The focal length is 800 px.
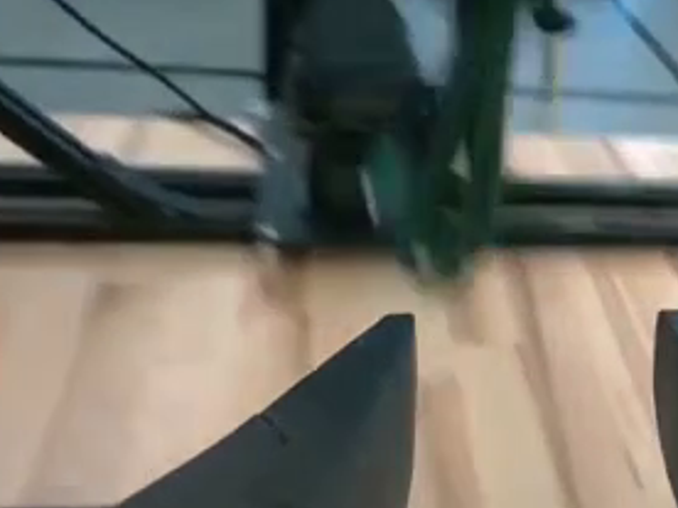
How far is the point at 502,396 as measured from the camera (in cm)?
48.3

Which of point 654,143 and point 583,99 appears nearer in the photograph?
point 654,143

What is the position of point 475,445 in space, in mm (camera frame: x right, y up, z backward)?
(79, -109, -454)

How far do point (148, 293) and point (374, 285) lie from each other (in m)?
0.15

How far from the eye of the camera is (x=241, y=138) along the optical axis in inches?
27.61

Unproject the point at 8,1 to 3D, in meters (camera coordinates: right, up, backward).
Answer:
(-1.202, 0.941, -3.121)

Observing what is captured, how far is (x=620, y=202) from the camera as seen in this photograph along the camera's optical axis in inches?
25.13

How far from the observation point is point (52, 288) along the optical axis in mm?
551

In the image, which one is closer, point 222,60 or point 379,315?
point 379,315

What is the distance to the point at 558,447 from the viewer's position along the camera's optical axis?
0.45m

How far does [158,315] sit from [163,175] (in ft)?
0.45

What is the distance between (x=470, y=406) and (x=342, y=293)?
0.13 m

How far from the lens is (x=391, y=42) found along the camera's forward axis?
0.51 m

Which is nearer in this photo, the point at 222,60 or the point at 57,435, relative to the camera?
the point at 57,435

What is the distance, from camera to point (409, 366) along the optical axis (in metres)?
0.09

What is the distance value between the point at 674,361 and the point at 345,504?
48 mm

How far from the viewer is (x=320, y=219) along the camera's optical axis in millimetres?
588
